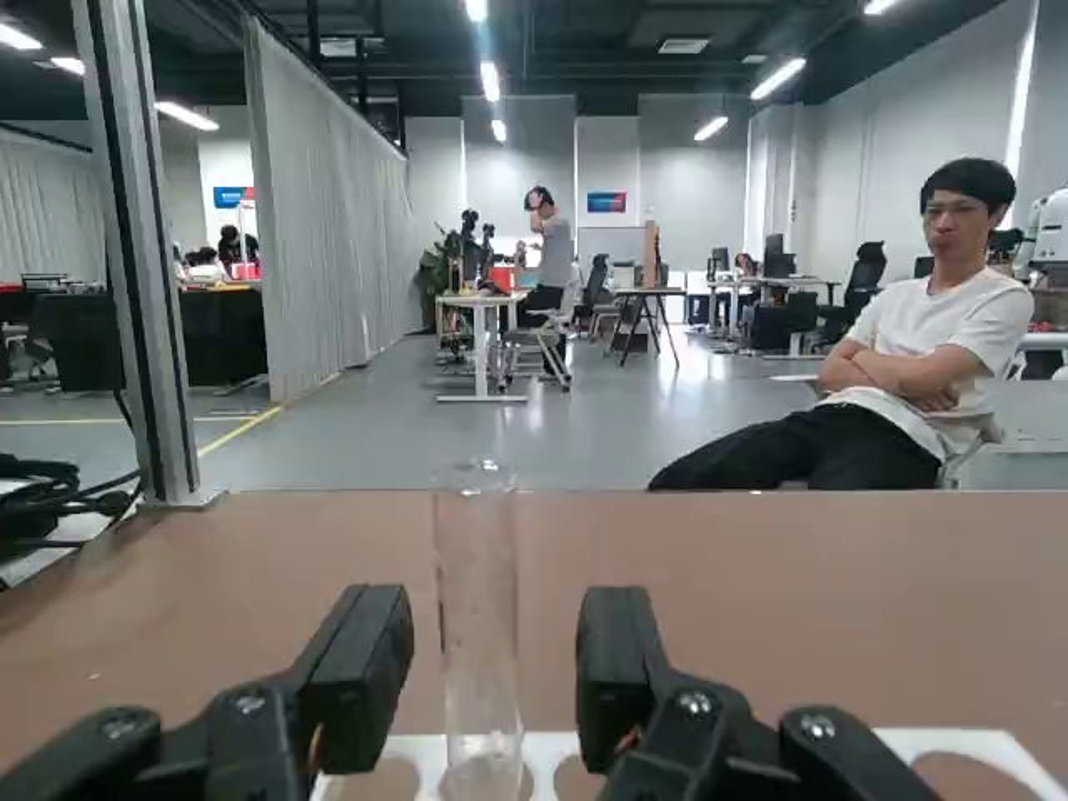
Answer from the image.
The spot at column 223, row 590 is 0in above the tabletop.
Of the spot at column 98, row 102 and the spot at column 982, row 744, the spot at column 98, row 102 is higher.
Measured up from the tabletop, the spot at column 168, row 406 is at 4in.
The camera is 9in above the tabletop.
